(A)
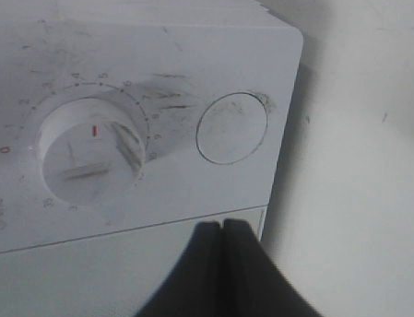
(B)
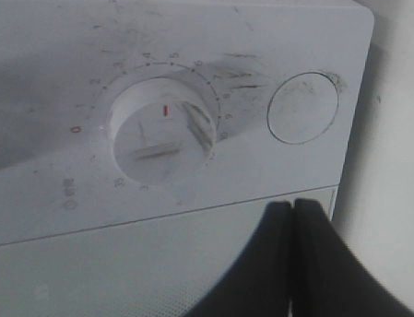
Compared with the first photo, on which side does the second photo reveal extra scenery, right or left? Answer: Left
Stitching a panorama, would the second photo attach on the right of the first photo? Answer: No
